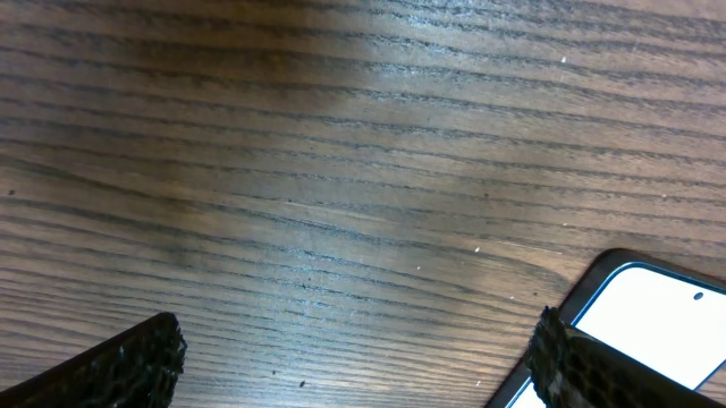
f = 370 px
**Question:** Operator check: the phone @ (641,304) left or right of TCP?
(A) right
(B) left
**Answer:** (A) right

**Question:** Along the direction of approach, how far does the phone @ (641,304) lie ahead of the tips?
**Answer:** 1.0 inches.

